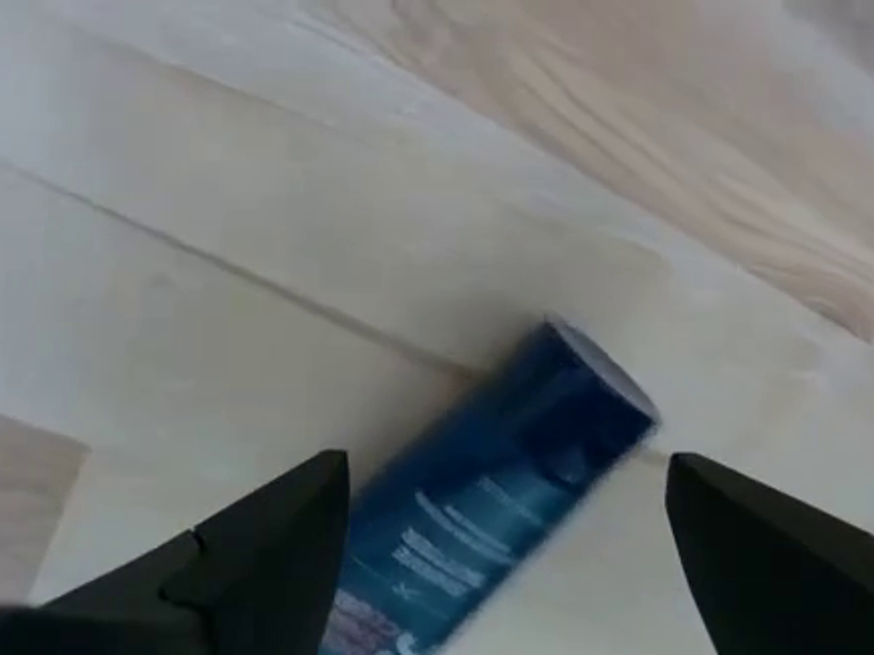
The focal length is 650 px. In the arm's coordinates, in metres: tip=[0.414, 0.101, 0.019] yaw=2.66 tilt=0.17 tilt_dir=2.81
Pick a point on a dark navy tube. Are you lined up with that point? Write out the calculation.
Dark navy tube: pixel (476, 492)
Where the gripper would land: (496, 452)
Offset right in the image ≈ -0.003 m
Offset up in the image ≈ -0.009 m
Image right, in the arm's axes = (cos(yaw), sin(yaw)) = (cos(2.66), sin(2.66)) = (-0.886, 0.463)
Image up, in the arm's axes = (-sin(yaw), cos(yaw)) = (-0.463, -0.886)
Move = offset right × image right + offset up × image up = -0.003 × (-0.886, 0.463) + (-0.009) × (-0.463, -0.886) = (0.007, 0.007) m
Goal = tip + move = (0.414, 0.101) + (0.007, 0.007) = (0.421, 0.108) m
Distance to move = √(0.007² + 0.007²) = 0.010 m
Lined up (within 0.02 m)? 0.010 < 0.02, so yes
